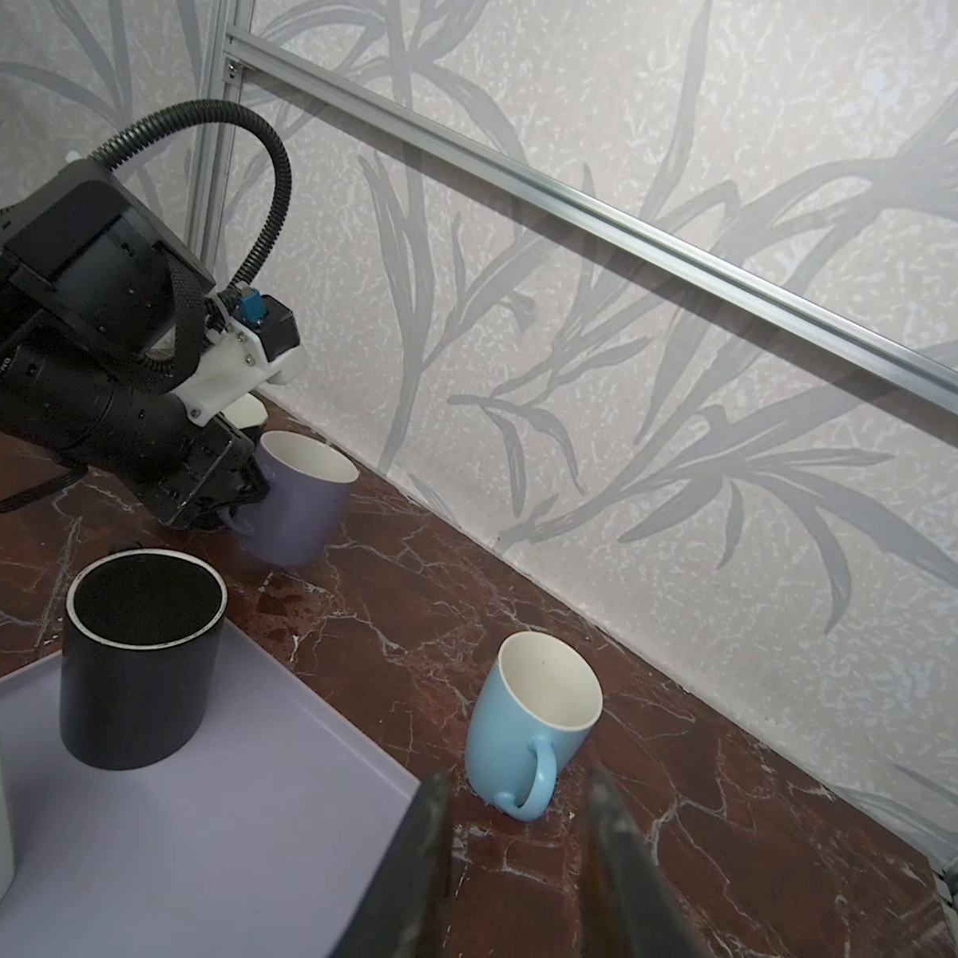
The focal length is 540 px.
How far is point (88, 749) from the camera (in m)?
0.317
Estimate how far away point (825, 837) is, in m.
0.522
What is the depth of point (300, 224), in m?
0.745
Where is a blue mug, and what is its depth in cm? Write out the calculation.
Pixel: (529, 717)
Opposite edges: (480, 696), (576, 751)
Apparent size = sqrt((576 - 480)**2 + (751 - 696)**2) = 111 px
Actual size ~ 7.5 cm
Distance = focal length * actual size / apparent size = 540 * 7.5 / 111 = 36.5 cm
